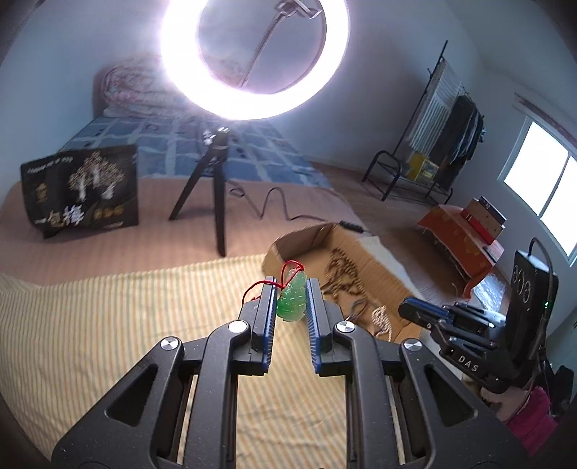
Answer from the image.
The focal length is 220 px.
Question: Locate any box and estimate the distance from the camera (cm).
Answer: x=271, y=253, 32.9 cm

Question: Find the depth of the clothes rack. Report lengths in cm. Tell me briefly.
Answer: 180.7 cm or so.

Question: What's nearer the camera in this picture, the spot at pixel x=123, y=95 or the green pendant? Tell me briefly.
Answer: Pretty sure it's the green pendant.

